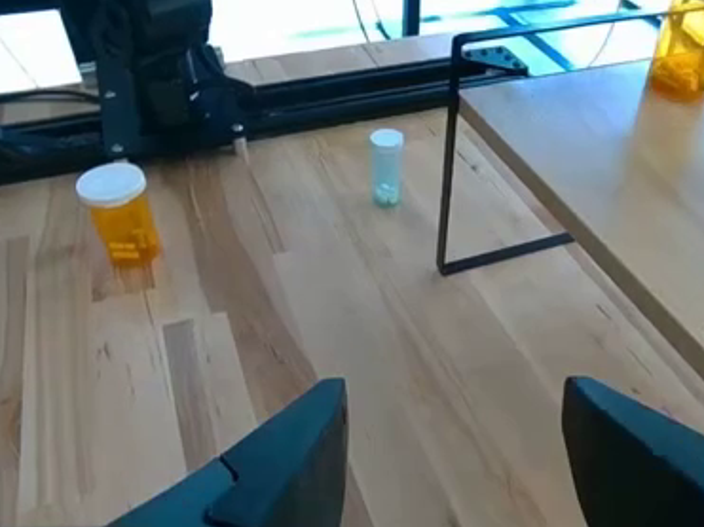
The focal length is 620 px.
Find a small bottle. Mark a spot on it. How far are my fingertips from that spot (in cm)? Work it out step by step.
Where the fingertips would meet: at (469, 403), depth ≈ 10.9 cm
Small bottle: at (111, 188), depth ≈ 42.5 cm
Ahead = object depth - fingertip depth = 42.5 - 10.9 = 31.6 cm
Right of the fingertips ≈ -21.8 cm
Down from the fingertips ≈ -9.5 cm
Straight-line distance = sqrt(ahead^2 + right^2 + down^2) = sqrt(31.6^2 + (-21.8)^2 + (-9.5)^2) = 39.5 cm
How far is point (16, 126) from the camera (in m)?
0.573
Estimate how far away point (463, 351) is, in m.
0.414
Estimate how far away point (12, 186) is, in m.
0.525
